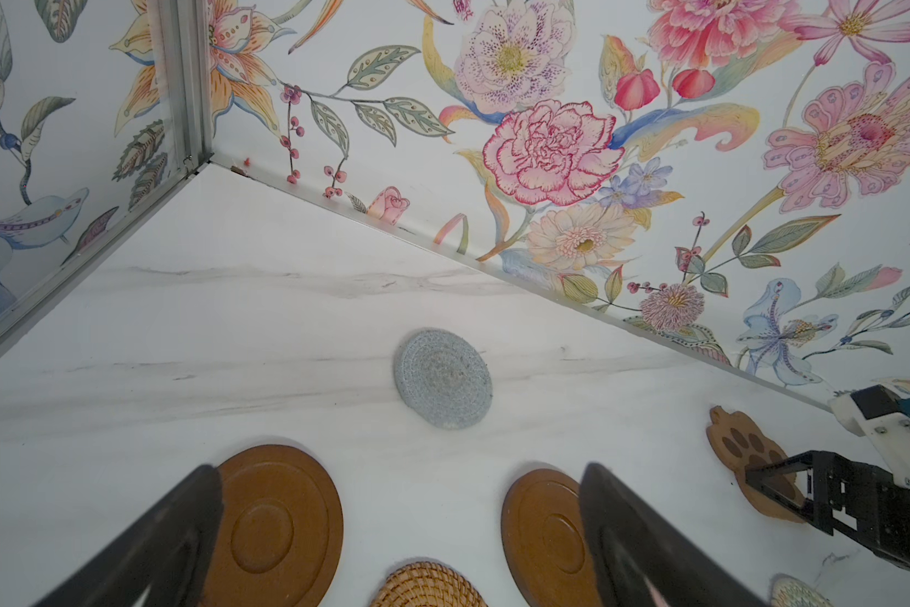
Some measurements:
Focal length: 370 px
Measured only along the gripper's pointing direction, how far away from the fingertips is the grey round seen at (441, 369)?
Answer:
248 mm.
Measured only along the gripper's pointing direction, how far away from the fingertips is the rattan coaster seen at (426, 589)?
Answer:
83 mm.
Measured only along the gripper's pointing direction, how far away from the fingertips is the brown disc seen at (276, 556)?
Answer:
84 mm.
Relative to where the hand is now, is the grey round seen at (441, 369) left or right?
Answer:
Right.
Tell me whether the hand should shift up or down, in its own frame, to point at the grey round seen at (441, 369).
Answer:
Down.
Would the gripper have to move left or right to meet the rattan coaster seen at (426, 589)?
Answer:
Right.
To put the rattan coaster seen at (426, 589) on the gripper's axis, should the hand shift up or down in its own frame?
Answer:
Down.
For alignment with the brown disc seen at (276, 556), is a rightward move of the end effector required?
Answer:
Nope.
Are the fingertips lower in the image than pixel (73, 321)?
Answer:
Yep.
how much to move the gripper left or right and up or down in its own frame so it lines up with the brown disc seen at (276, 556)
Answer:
82 mm to the left; 183 mm down.
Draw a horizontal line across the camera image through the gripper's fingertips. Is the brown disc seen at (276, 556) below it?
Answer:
Yep.
